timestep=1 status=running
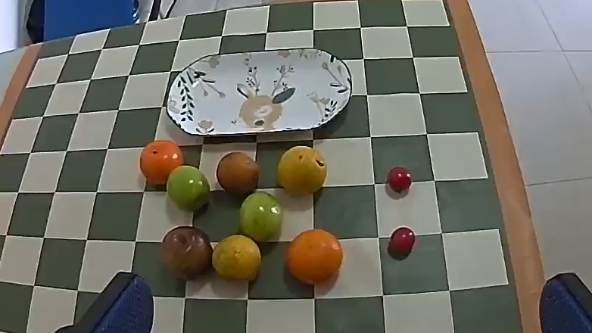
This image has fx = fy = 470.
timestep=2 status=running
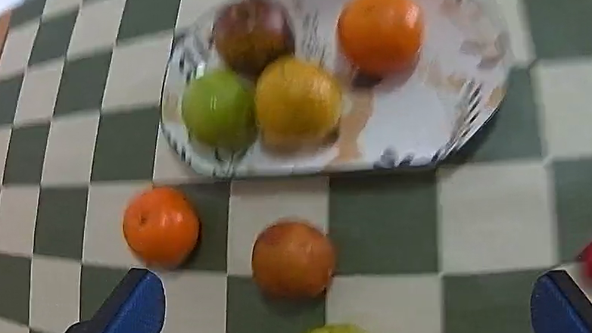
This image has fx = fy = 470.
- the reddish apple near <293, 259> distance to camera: 28.5 centimeters
